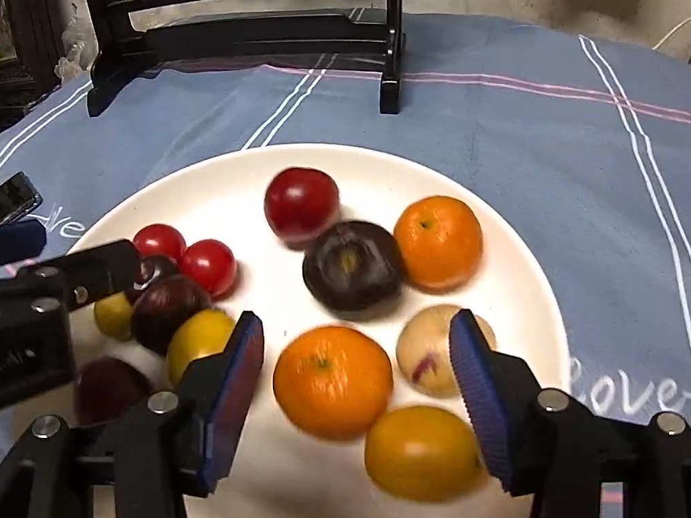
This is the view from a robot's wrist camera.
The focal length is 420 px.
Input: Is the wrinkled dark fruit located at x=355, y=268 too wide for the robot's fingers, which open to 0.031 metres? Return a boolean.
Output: True
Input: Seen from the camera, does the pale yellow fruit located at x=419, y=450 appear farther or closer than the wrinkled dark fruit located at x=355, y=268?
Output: Closer.
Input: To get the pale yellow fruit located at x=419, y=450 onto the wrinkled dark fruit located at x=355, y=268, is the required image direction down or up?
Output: Up.
